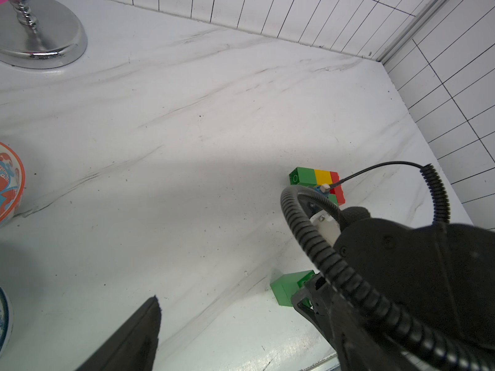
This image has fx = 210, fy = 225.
Q: Say whether the small green brick at pixel <289, 282> is left of the gripper. Answer yes or no.
A: no
Q: How far forward of the tool tip is the small green brick at pixel <289, 282>, along the tool axis?
A: The approach depth from the fingertips to the small green brick at pixel <289, 282> is about 5.3 inches.
